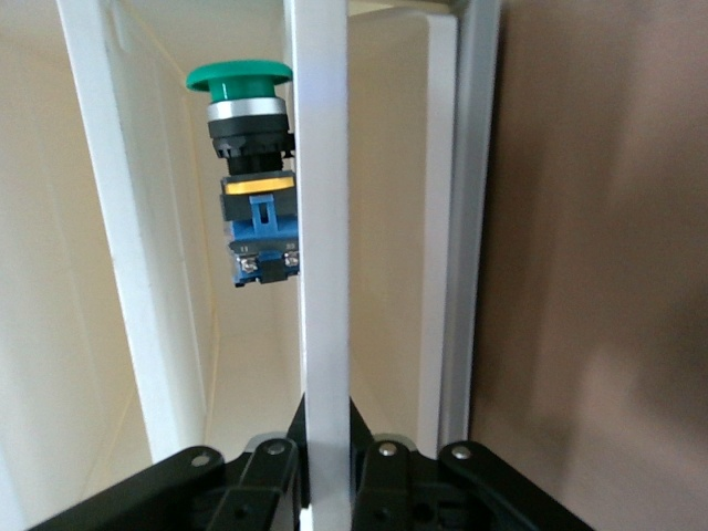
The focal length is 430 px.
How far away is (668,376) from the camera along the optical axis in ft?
0.391

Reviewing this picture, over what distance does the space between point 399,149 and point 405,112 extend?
0.020m

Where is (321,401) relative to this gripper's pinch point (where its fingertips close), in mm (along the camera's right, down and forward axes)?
(1, -29, -54)

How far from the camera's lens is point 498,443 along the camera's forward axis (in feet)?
0.684

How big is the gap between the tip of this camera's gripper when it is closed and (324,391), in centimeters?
6.3

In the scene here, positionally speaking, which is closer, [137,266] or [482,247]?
[137,266]

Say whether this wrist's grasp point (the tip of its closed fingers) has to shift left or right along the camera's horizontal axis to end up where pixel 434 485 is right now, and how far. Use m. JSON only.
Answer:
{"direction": "right", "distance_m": 0.030}

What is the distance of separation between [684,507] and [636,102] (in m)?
0.114

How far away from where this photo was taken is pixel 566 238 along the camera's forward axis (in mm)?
154

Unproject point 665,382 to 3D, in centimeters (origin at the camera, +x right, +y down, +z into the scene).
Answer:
(8.7, 3.2, 12.0)

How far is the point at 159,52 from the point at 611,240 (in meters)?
0.218

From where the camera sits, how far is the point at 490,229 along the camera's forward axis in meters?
0.203

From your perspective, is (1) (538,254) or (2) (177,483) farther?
(1) (538,254)

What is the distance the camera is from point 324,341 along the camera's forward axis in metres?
0.107

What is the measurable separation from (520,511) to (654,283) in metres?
0.076

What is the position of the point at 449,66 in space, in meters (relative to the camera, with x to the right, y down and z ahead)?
(0.039, -0.087, 0.181)

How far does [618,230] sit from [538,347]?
61 millimetres

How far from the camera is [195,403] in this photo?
0.232 metres

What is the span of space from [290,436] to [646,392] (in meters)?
0.107

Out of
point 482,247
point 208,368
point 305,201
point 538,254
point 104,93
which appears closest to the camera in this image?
point 305,201

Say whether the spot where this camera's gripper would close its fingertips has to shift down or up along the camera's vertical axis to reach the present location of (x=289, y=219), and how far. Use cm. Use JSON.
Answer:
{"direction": "up", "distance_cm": 7.8}

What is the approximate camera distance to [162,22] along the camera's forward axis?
172 millimetres

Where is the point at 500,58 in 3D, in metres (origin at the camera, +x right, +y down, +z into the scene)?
(0.062, -0.091, 0.183)

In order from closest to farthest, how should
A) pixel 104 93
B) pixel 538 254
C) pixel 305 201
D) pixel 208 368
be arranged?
pixel 305 201
pixel 104 93
pixel 538 254
pixel 208 368

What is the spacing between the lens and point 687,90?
10.8 centimetres

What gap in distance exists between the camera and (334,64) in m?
0.091
